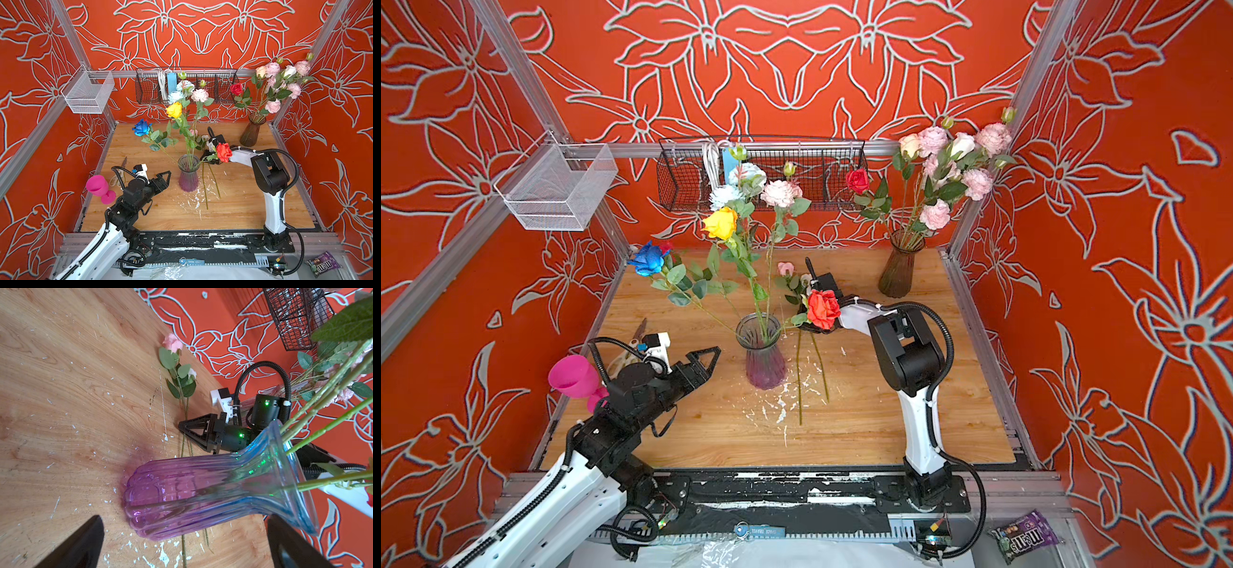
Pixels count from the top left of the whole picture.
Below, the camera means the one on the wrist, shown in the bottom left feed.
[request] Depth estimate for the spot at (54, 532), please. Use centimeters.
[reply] 18.2 centimeters
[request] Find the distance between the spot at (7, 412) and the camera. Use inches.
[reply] 7.1 inches
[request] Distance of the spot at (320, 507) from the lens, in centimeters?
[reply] 65.6 centimeters
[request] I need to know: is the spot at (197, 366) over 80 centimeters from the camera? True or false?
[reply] false
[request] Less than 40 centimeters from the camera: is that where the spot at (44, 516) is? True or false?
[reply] true
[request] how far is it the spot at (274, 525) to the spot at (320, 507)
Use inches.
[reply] 30.3 inches
